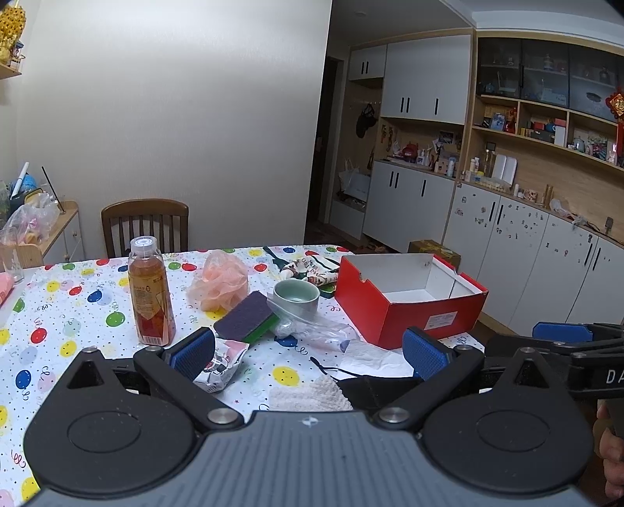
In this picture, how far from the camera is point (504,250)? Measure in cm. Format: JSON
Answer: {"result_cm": 168.9}
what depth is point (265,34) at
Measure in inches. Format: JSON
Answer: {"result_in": 44.8}
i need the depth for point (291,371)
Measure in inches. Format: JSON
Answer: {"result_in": 17.0}
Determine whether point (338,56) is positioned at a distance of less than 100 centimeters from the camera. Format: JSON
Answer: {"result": false}
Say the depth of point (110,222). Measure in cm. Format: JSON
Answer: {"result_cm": 112.2}
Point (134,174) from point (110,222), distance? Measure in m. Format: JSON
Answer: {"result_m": 0.248}
